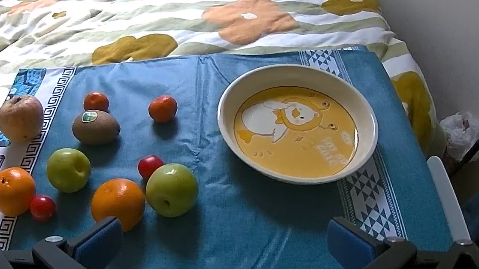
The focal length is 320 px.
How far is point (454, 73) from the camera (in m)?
0.81
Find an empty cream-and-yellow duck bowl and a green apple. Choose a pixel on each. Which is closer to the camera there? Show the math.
Empty cream-and-yellow duck bowl: at (298, 123), depth: about 41.2 cm
Green apple: at (172, 189), depth: about 31.3 cm
Compare the depths: 31.3 < 41.2
Answer: green apple
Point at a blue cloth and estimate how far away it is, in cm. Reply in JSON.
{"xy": [227, 262], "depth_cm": 30.1}
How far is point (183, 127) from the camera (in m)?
0.42
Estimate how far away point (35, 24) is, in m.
1.01
